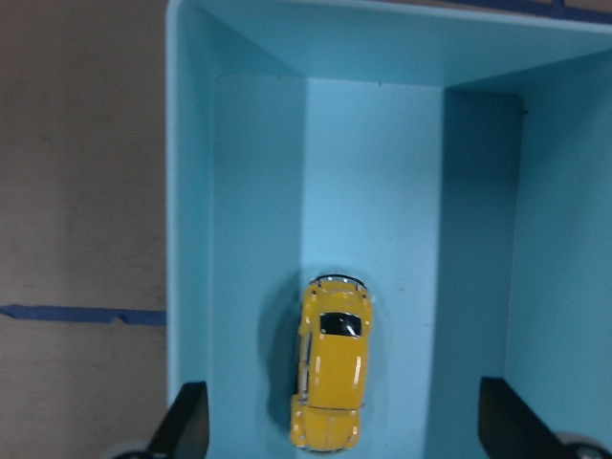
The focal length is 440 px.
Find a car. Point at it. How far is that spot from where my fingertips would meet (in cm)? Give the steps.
Where the fingertips would meet: at (341, 392), depth ≈ 16.0 cm
Car: at (333, 376), depth ≈ 27.3 cm
Forward = object depth - fingertip depth = 27.3 - 16.0 = 11.3 cm
Right of the fingertips ≈ 0.3 cm
Down from the fingertips ≈ 3.3 cm
Distance = √(forward² + right² + down²) = √(11.3² + 0.3² + 3.3²) = 11.8 cm
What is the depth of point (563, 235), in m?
0.283
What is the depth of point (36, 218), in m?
0.289
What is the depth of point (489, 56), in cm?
25.7
